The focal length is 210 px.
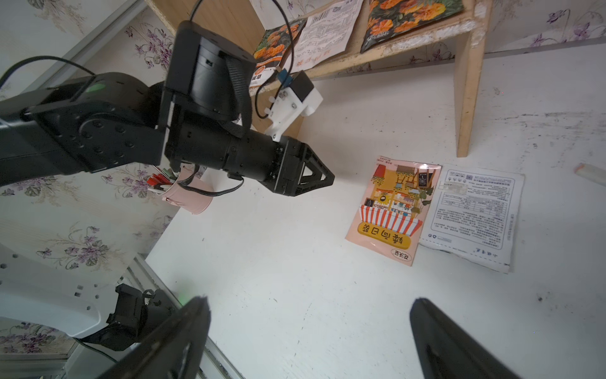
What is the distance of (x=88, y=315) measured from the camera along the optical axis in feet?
1.09

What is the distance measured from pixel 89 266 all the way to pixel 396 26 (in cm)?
88.0

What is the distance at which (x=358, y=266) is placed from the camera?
1.164 ft

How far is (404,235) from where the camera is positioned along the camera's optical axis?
1.134 ft

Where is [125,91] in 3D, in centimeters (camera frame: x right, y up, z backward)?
(-15.1, 7.6, -17.8)

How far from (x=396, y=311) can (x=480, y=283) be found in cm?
11.2

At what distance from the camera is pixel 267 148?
255mm

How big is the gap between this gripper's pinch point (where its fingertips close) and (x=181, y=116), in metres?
0.19

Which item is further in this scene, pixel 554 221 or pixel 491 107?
pixel 491 107

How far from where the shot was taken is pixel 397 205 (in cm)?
37.4

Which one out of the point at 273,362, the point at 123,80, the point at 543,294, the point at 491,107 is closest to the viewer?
the point at 123,80

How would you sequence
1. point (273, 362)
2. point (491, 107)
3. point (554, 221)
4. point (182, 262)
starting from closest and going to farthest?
point (554, 221), point (273, 362), point (491, 107), point (182, 262)

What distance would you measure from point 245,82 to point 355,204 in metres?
0.29

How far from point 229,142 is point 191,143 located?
37mm

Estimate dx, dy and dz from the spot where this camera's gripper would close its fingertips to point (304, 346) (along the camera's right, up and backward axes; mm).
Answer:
(-2, -180, -238)

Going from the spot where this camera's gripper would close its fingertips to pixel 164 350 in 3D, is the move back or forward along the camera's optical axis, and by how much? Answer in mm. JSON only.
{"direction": "back", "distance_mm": 26}

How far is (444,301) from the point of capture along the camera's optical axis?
0.931ft

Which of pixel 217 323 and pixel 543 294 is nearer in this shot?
pixel 543 294

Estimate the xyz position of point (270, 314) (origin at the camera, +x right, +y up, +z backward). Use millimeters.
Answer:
(-63, -211, -383)

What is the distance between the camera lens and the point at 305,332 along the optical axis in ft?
1.12

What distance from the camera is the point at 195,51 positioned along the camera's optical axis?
0.18 metres

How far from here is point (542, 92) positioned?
1.179ft

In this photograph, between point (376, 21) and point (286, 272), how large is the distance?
39.8cm

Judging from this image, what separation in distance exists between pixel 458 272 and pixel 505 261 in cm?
5.5

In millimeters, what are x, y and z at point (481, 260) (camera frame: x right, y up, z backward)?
(238, -91, -286)

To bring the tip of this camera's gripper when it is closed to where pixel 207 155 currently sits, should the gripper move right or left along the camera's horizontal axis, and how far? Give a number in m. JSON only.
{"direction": "left", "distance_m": 0.103}

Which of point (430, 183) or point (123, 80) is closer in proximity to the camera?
point (123, 80)
